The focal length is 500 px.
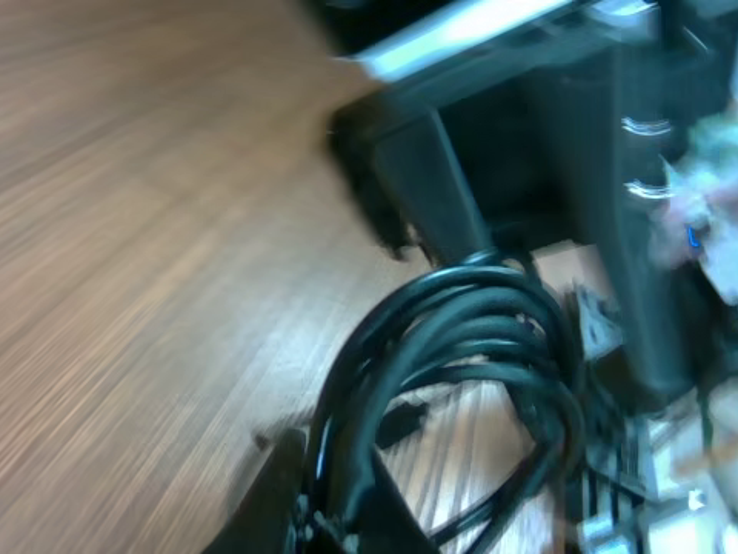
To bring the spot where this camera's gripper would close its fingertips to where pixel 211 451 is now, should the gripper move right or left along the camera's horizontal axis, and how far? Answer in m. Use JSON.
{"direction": "left", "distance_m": 0.091}

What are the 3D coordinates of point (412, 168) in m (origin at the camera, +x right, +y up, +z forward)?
(0.010, 0.026, 0.123)

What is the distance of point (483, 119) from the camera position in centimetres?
12.5

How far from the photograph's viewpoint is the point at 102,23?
1.816 ft

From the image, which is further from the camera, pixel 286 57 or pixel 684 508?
pixel 286 57

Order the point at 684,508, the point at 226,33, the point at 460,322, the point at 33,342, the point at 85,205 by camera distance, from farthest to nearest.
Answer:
the point at 226,33, the point at 684,508, the point at 85,205, the point at 33,342, the point at 460,322

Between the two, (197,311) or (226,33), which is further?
(226,33)

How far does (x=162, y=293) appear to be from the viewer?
0.365 meters

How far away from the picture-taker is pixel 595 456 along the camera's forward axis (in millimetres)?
409

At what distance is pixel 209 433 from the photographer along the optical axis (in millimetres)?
316

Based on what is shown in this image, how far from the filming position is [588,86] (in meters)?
0.108

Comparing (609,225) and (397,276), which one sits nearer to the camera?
(609,225)

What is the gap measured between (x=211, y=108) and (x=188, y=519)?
42.1 centimetres

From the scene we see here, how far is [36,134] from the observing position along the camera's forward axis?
0.409 m

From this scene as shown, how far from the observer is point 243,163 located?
501 millimetres

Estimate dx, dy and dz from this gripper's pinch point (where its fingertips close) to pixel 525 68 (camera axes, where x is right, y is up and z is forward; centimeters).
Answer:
(4.4, 8.0, 1.9)

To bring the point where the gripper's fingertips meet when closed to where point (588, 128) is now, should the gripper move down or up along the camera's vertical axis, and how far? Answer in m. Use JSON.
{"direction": "up", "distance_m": 0.065}

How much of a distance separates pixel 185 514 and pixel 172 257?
19.6cm

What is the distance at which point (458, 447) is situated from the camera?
1.295ft

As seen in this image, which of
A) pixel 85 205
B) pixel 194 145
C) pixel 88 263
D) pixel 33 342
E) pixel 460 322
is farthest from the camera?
pixel 194 145

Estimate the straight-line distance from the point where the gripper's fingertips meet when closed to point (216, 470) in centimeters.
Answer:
24.2

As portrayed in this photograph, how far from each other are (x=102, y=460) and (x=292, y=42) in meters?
0.634

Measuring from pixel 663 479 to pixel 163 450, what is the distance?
0.392 m

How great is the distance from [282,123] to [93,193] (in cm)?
24.4

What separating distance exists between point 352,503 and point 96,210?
0.397 meters

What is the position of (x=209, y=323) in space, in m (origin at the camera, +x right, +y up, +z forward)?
(-0.120, -0.035, 0.367)

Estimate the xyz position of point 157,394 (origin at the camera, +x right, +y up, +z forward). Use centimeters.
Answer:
(-13.9, -7.7, 31.6)
